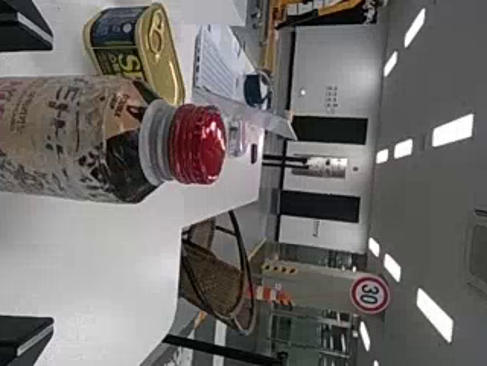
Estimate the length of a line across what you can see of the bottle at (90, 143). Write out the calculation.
Physical span ~ 5.8 cm
Endpoints: (90, 77), (90, 200)
Span in pixels = 200 - 77 = 123 px
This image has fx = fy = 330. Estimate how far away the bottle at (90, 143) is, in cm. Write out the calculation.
Distance from the camera = focal length * physical span / span in pixels = 330 * 5.8 / 123 = 15.6 cm
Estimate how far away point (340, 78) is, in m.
7.665
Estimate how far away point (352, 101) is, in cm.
760.5
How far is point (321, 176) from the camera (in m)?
7.992
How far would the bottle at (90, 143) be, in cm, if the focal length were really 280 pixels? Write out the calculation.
Distance from the camera = focal length * physical span / span in pixels = 280 * 5.8 / 123 = 13.2 cm
